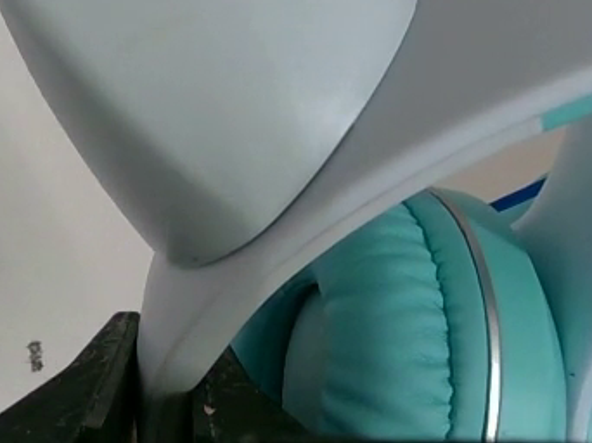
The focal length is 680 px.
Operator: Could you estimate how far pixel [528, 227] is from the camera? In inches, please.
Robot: About 4.4 in from the camera.
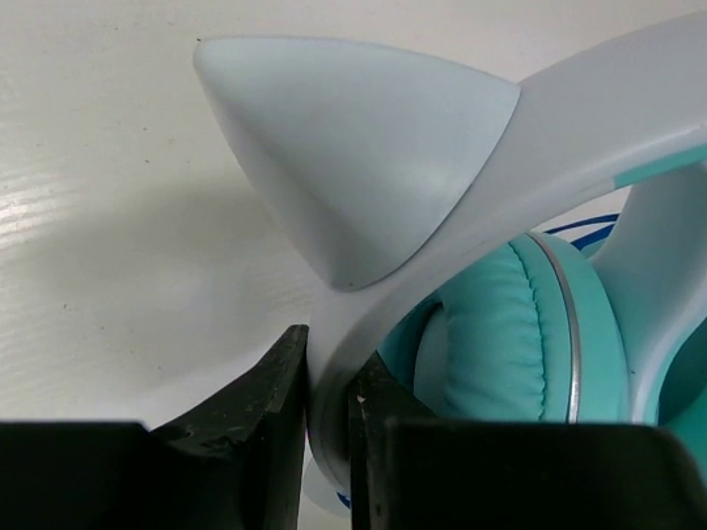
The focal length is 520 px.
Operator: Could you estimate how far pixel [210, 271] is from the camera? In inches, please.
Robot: About 10.1 in from the camera.
